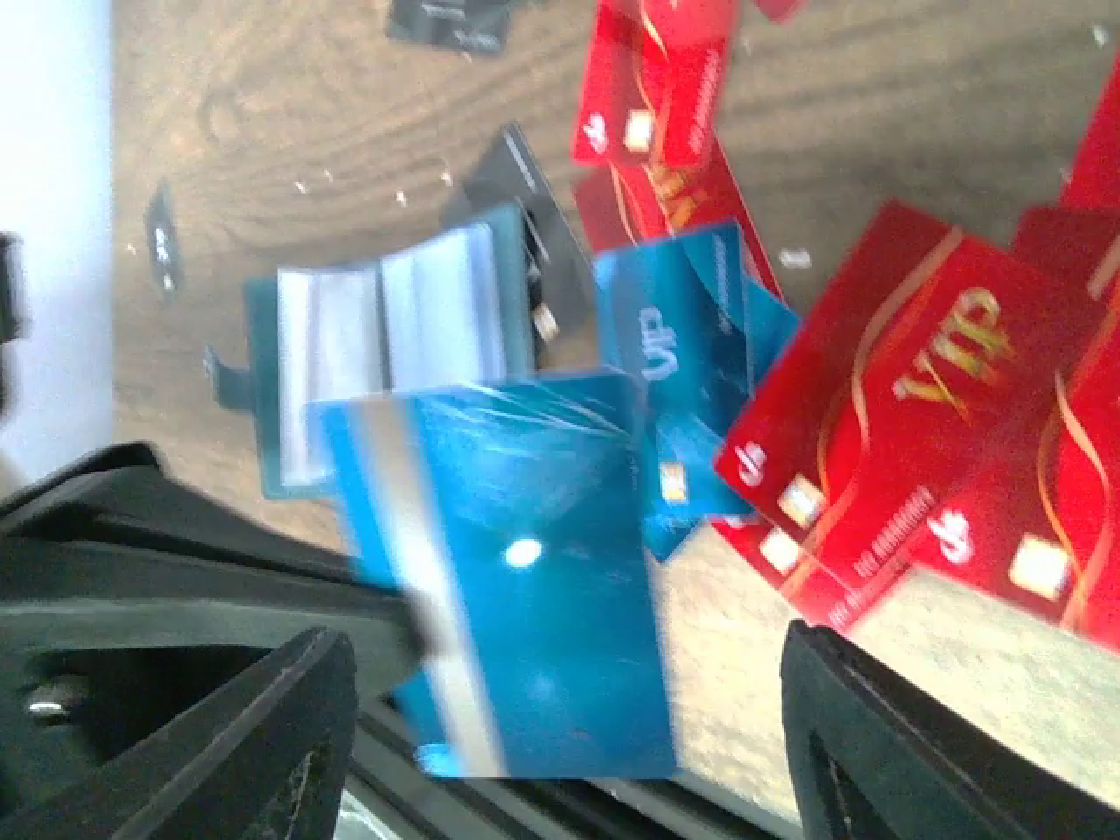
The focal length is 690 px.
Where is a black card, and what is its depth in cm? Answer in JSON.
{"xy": [165, 252], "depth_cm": 51.7}
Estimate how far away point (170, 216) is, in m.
0.505
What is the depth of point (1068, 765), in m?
0.147
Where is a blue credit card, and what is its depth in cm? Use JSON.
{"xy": [492, 503], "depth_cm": 12.3}
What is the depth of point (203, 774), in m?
0.061
